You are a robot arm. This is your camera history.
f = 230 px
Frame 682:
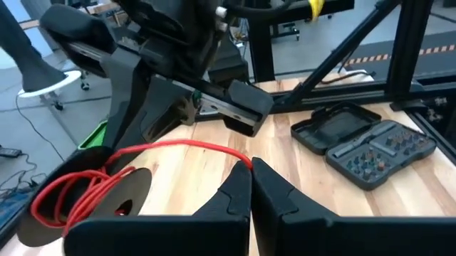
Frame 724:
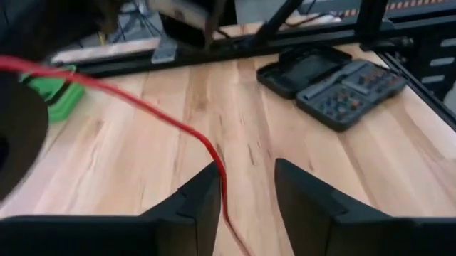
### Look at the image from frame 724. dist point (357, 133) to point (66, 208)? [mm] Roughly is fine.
389 mm

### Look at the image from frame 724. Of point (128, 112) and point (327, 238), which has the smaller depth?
point (327, 238)

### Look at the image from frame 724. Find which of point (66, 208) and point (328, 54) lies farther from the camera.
point (328, 54)

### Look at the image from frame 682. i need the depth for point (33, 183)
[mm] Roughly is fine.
1721 mm

